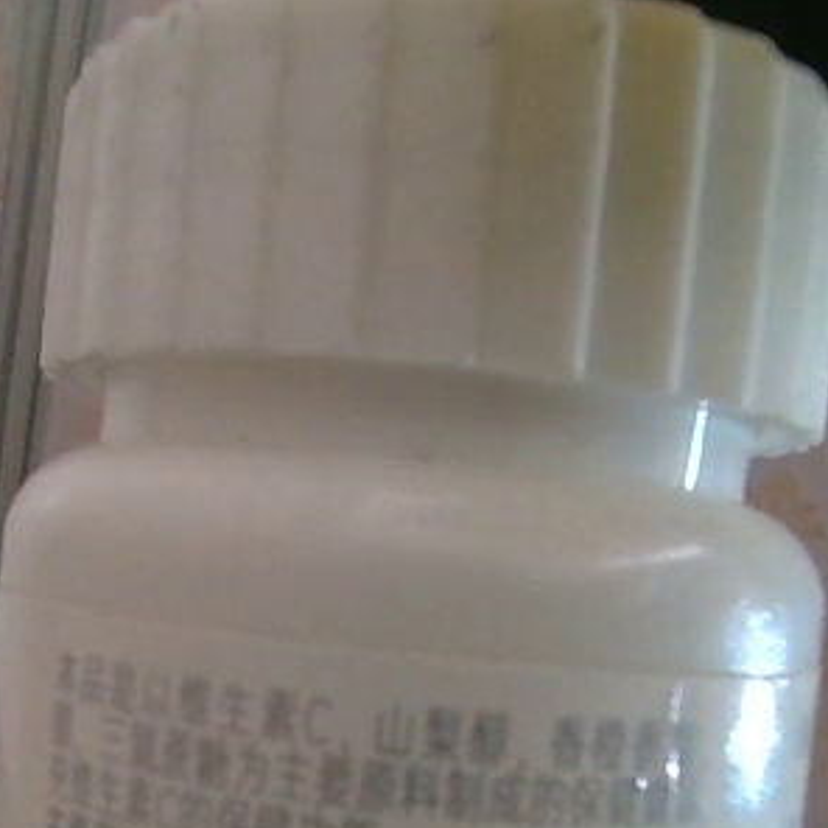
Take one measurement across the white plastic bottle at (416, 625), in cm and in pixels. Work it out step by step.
Real span ~ 4.3 cm
Edge pixels: (2, 591), (814, 658)
Span in the image = sqrt((814 - 2)**2 + (658 - 591)**2) = 815 px
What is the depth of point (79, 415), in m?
0.740
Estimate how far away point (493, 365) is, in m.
0.050
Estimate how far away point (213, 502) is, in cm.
5.2
